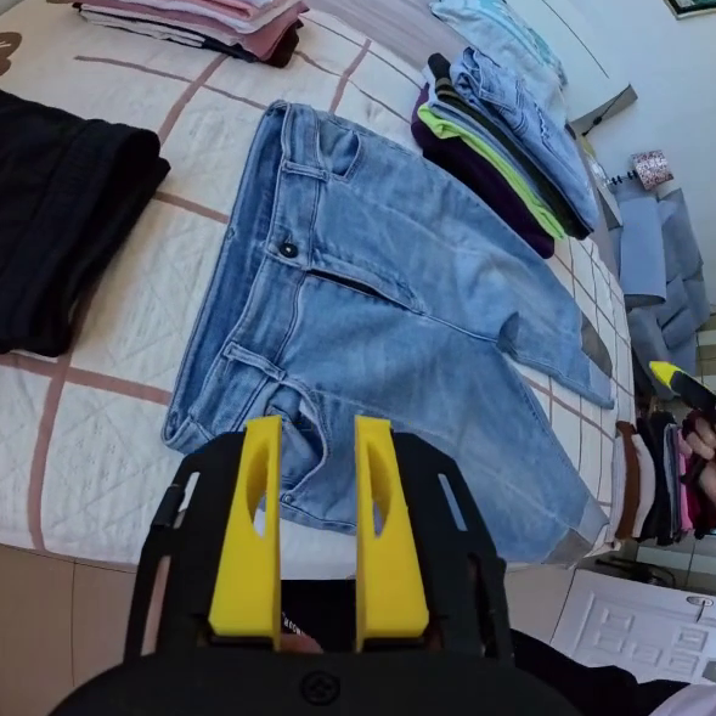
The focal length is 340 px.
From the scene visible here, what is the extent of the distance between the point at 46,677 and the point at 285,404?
3.972ft

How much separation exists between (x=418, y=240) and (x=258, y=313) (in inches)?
11.44

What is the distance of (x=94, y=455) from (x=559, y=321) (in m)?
0.963

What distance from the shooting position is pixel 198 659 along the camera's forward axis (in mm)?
38

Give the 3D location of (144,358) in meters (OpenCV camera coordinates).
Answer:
(-0.198, -0.007, 0.280)

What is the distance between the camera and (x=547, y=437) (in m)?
0.651

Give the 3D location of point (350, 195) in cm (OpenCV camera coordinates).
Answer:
(-0.4, -22.1, 44.4)

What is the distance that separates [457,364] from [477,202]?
33.8 centimetres

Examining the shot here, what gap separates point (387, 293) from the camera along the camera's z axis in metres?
0.445

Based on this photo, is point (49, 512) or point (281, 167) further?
point (281, 167)

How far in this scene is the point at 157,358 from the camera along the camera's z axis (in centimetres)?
28.7

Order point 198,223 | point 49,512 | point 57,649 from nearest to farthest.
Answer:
point 49,512
point 198,223
point 57,649

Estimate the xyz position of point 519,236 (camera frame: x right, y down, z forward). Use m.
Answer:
(0.348, -0.269, 0.686)

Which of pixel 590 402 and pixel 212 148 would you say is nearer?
pixel 212 148

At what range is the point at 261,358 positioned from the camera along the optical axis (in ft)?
1.040

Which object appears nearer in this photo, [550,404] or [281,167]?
[281,167]

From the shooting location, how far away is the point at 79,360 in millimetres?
245

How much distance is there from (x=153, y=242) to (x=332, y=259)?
0.204 m

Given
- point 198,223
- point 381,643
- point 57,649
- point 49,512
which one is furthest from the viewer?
point 57,649

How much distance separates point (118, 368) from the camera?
0.264 m

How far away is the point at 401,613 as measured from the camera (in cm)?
5.7

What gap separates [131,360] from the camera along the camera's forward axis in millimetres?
273

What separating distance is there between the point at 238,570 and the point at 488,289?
581 mm
